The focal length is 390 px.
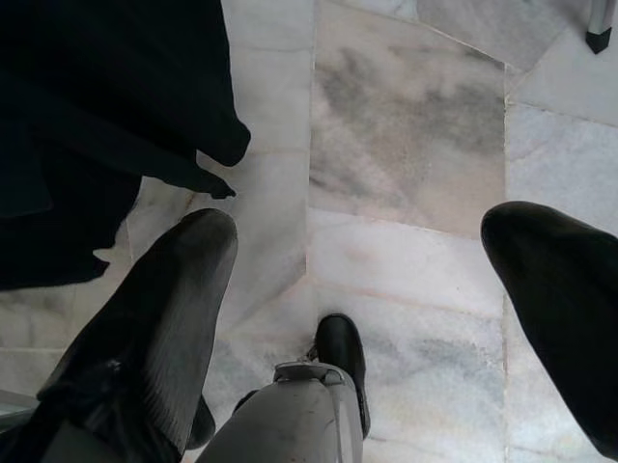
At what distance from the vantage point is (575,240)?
72 millimetres

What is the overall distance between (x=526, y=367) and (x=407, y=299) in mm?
199

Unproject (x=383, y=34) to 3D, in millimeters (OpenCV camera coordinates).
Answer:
(122, -323, 660)

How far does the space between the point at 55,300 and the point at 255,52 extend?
563 millimetres

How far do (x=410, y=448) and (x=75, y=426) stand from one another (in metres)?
0.643

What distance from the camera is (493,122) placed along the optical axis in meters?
0.627

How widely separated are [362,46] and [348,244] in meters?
0.335

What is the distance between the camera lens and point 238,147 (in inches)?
20.43

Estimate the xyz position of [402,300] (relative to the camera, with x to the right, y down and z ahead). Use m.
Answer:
(0.142, 0.116, 0.616)

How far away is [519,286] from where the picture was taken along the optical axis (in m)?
0.089

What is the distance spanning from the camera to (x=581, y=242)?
7.1 centimetres

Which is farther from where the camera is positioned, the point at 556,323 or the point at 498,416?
the point at 498,416

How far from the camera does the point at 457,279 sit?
0.609m

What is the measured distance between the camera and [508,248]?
91 millimetres

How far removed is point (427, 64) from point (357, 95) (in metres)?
0.124

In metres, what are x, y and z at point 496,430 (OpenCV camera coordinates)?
(0.277, 0.306, 0.586)

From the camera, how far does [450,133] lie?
632 millimetres

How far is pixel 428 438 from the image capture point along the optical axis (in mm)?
595

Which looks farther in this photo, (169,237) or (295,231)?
(295,231)

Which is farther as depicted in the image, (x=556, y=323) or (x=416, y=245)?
(x=416, y=245)

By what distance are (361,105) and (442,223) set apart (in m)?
0.234
